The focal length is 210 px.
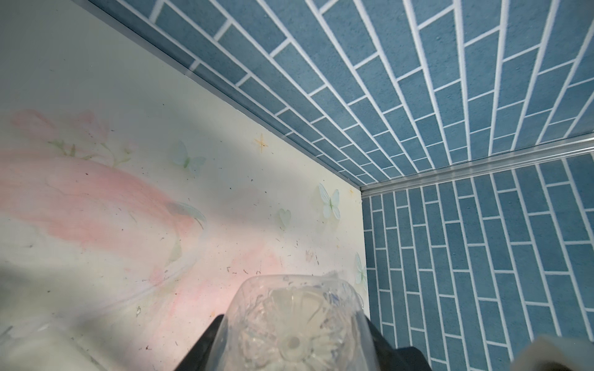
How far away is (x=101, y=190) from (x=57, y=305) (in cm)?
9.7

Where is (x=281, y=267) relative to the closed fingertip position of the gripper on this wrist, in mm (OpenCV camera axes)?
(-14, 59, 281)

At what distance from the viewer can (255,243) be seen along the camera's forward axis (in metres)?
0.339

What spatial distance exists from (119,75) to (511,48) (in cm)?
49.1

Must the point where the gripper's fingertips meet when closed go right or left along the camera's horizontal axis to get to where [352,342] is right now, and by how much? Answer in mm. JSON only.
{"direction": "right", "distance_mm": 29}

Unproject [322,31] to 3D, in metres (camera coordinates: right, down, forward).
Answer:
(0.042, -0.202, 0.262)

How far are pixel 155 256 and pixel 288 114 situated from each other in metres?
0.320

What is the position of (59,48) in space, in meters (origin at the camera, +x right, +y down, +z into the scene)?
(-0.219, -0.139, 0.200)

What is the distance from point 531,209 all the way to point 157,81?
81.0 centimetres

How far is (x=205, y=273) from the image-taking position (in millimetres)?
270

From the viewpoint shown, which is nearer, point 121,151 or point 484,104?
point 121,151

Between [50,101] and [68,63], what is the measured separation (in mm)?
43

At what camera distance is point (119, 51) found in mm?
236

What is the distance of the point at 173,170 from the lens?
260 millimetres

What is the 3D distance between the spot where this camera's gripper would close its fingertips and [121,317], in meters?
0.201

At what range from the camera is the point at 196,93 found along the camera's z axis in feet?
0.987

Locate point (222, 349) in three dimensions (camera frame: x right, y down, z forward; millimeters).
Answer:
(-26, 54, 82)

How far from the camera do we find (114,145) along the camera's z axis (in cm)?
21.9

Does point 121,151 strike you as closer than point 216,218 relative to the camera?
Yes

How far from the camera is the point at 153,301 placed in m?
0.224

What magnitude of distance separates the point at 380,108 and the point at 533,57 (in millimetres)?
195

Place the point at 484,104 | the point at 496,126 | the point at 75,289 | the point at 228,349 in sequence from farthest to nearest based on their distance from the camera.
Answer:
the point at 496,126 → the point at 484,104 → the point at 75,289 → the point at 228,349

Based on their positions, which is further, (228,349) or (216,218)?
(216,218)

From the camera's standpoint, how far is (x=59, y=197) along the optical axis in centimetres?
18.4

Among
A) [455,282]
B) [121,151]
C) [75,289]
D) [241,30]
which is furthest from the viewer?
[455,282]

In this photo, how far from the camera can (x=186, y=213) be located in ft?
0.867

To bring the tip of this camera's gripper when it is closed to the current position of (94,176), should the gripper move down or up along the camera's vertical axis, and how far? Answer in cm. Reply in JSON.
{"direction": "up", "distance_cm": 7.6}
